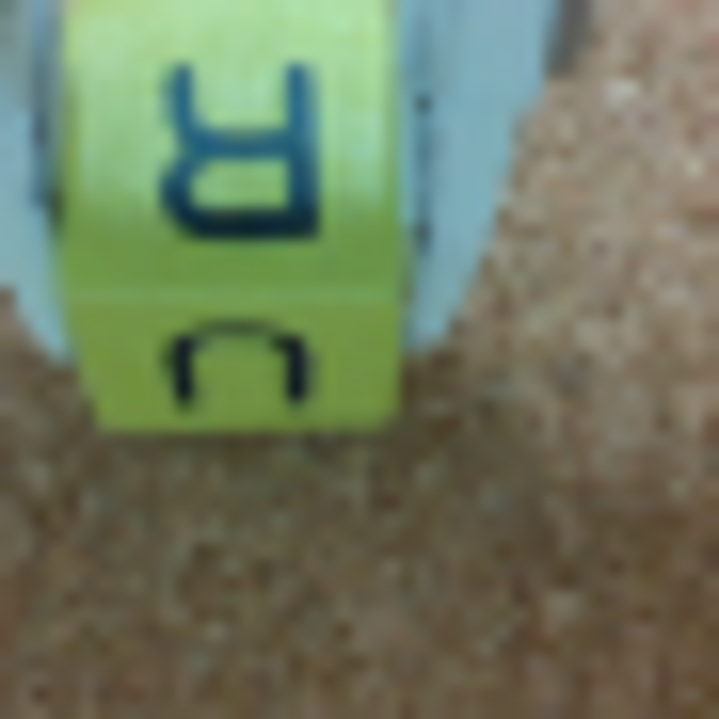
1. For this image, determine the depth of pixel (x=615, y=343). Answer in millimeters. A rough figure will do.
196 millimeters
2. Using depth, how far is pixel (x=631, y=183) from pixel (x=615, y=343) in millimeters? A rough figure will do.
22 millimeters
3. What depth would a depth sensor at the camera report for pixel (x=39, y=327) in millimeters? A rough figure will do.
186 millimeters
